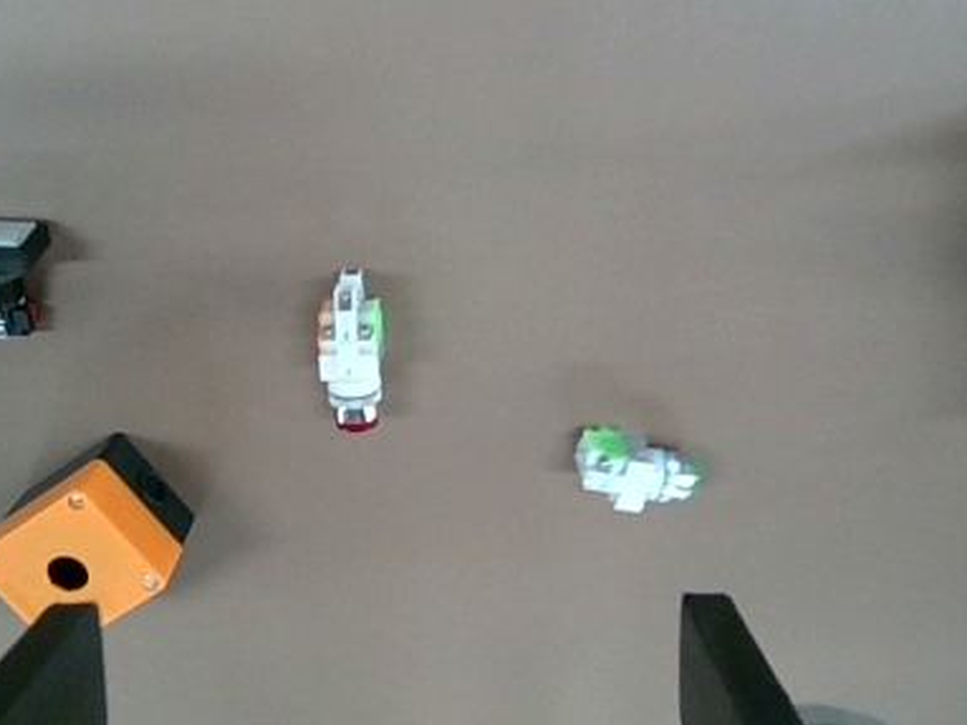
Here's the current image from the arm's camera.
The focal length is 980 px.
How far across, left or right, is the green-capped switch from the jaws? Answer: right 101 mm
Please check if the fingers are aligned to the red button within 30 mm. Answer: no
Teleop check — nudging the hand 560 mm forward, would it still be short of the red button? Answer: no
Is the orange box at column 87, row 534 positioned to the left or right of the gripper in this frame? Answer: left
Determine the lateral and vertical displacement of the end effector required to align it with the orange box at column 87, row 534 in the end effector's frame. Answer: left 177 mm and down 108 mm
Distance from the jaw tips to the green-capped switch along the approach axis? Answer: 343 mm
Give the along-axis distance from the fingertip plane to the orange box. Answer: 316 mm
